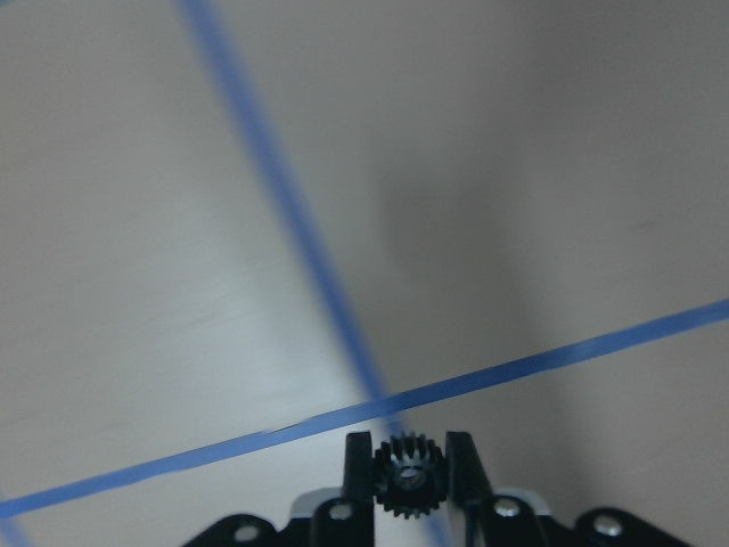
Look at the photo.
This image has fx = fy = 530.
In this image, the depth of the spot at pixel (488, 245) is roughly 10.2 in.
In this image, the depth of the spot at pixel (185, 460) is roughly 11.9 in.
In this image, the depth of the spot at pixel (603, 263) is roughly 10.1 in.
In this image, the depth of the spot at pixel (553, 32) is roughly 9.1 in.
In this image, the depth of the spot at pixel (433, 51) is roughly 9.4 in.
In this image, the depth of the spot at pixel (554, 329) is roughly 10.5 in.
